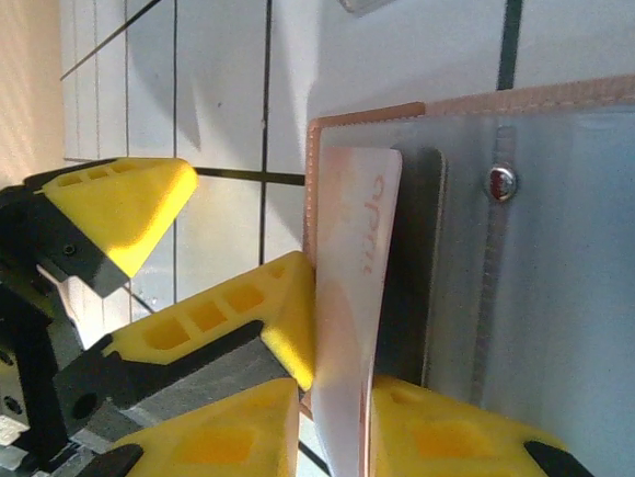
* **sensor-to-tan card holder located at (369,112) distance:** 4.9 inches
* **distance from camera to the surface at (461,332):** 4.0 inches
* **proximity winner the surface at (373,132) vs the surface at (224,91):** the surface at (373,132)
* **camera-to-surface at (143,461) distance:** 2.4 inches
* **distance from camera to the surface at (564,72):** 3.3 inches
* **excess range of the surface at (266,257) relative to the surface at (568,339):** 3.7 inches
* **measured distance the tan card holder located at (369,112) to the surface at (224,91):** 3.8 inches
